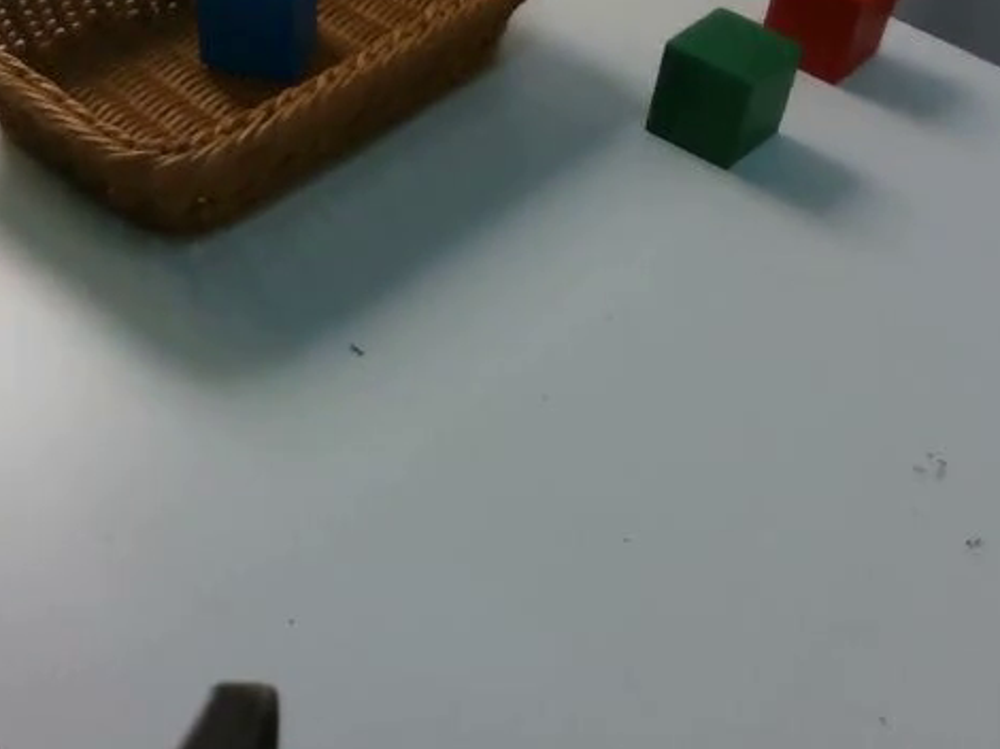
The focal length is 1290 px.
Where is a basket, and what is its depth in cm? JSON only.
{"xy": [162, 184], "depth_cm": 54.2}
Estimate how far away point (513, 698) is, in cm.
44.3
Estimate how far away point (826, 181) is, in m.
0.650
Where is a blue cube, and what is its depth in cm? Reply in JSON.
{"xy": [254, 3], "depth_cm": 63.6}
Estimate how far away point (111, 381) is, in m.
0.535
